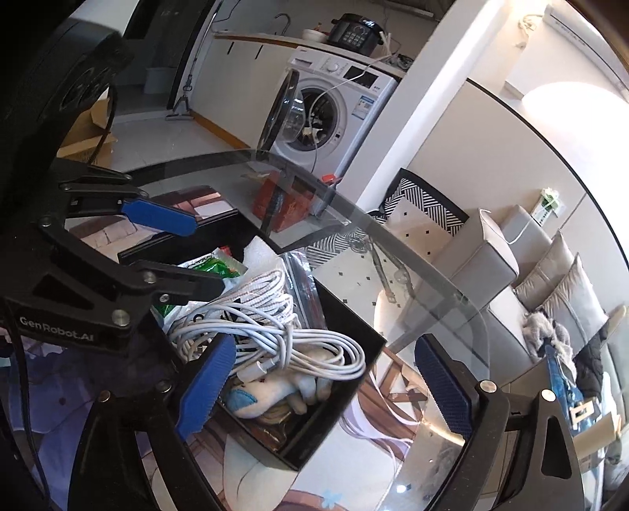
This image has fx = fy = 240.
Which one is deeper in the image, the spot at pixel (321, 122) or the spot at pixel (405, 105)?
Answer:
spot at pixel (321, 122)
Could you figure out which of the spot at pixel (482, 386) and the spot at pixel (158, 163) is farther away?
Answer:
spot at pixel (158, 163)
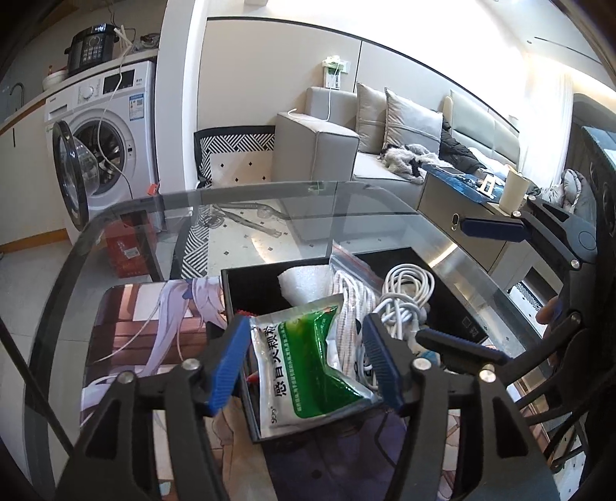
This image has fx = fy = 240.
Which one is deeper in the image, the spot at pixel (339, 442) or the spot at pixel (382, 117)?
Answer:
spot at pixel (382, 117)
Could you figure out which of the spot at pixel (332, 111) and the spot at pixel (245, 422) is farther away?
Answer:
spot at pixel (332, 111)
